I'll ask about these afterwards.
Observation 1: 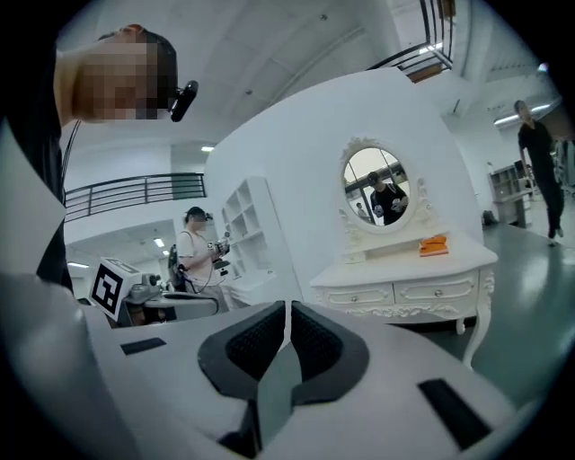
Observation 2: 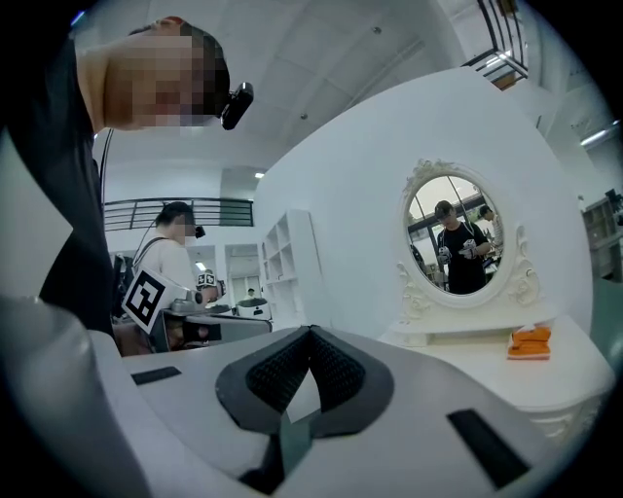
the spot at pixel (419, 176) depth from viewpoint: 61.4 centimetres.
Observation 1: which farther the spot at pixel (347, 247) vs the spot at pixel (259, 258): The spot at pixel (259, 258).
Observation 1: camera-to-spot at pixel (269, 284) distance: 132.1 centimetres.
